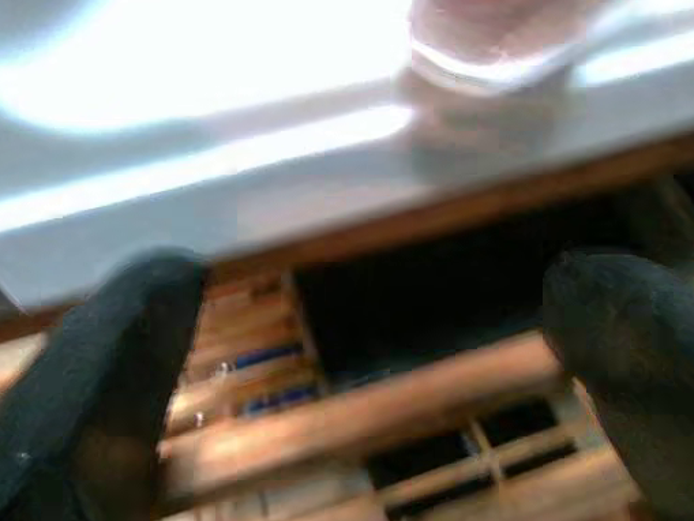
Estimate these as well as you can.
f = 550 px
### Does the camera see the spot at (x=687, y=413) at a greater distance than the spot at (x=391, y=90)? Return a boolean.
false

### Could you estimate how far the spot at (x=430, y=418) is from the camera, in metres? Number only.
0.105

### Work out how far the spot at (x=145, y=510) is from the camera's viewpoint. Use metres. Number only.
0.076

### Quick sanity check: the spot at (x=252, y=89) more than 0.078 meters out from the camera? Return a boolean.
true

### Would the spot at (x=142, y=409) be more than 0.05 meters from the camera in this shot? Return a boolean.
true

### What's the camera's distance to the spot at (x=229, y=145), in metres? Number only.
0.115

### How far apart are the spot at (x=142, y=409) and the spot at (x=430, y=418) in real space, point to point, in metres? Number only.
0.054

